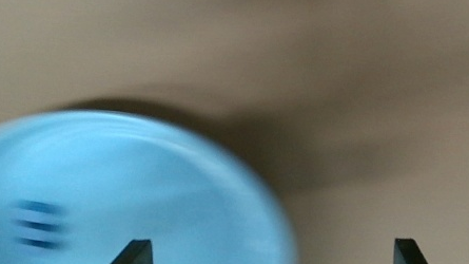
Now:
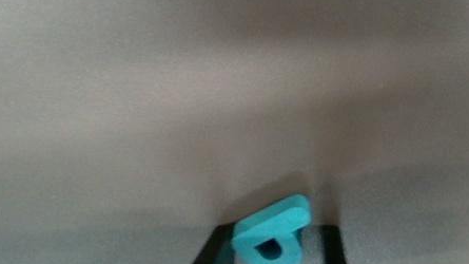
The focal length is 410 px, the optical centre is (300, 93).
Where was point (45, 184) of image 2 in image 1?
[462, 124]
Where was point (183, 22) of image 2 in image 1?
out of view
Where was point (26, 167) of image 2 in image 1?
[455, 114]
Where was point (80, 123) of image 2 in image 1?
out of view
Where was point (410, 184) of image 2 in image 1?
out of view
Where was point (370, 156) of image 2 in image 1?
out of view
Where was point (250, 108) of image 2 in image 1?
out of view
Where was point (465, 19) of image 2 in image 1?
out of view
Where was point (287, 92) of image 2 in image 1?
out of view
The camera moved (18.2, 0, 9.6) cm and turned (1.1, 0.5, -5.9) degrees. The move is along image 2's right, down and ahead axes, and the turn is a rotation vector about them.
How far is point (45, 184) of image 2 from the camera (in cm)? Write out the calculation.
Match in image 1: (462, 124)
Lens distortion: small
Without the rotation = (462, 124) rotated by (-1.1, -0.5, 5.9) degrees = (454, 148)
Shift in x = 454 - 45 = 409 px
Pixels from centre = 454 - 300 = 154 px
Depth = (focal length * move right - pixels from centre * move ahead) / shift = (410 * 18.2 - 154 * 9.6) / 409 = (7462 - 1478.4) / 409 = 5983.6 / 409 = 14.6 cm
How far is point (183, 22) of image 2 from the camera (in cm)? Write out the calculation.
Match in image 1: out of view, so can't triangulate
Depth ~ 12.4 cm
